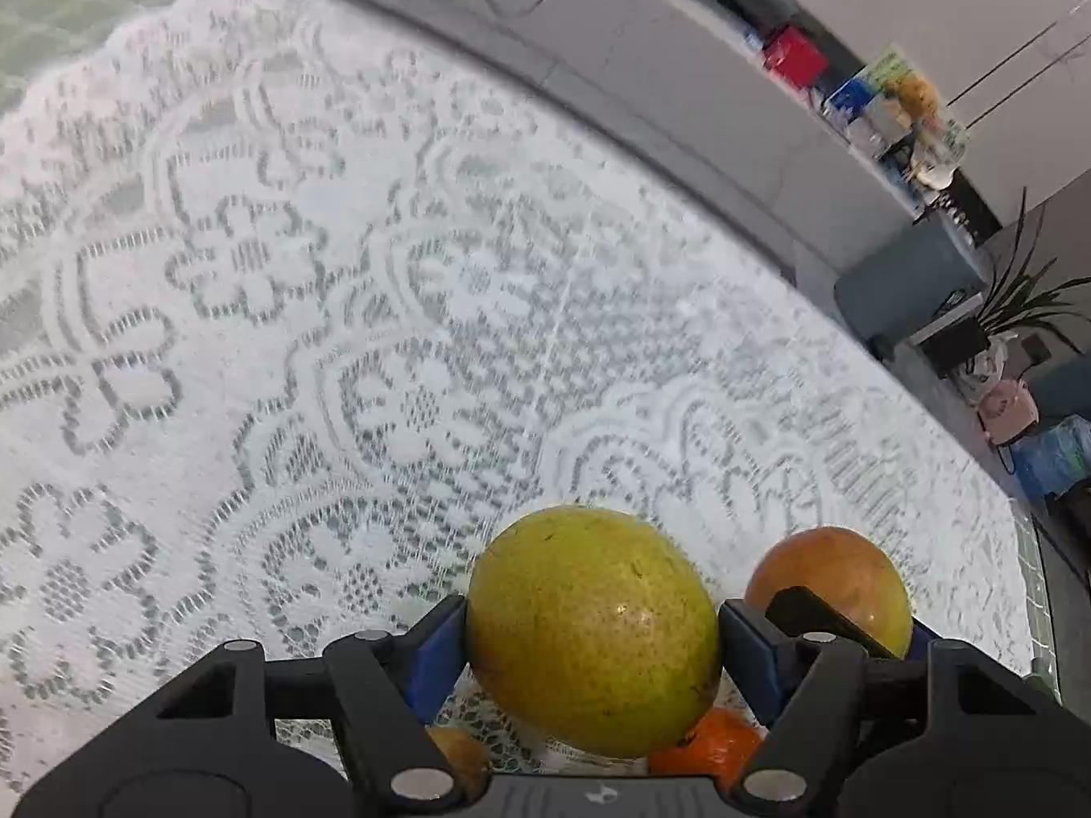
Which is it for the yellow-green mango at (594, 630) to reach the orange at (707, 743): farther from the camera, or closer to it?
farther

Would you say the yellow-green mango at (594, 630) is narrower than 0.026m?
no

